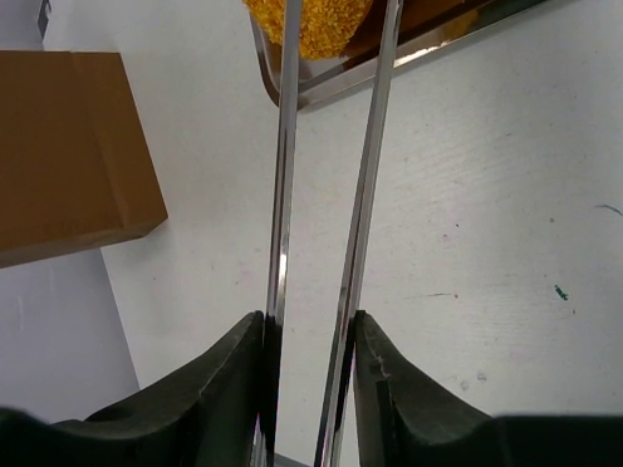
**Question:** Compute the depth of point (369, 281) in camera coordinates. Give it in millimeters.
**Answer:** 333 millimeters.

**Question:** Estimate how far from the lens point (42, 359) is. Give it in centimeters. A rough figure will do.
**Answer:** 85 centimeters.

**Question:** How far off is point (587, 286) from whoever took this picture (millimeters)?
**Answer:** 215 millimeters.

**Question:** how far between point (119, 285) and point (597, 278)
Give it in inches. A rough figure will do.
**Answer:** 31 inches.

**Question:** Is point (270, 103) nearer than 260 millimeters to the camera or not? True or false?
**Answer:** False.

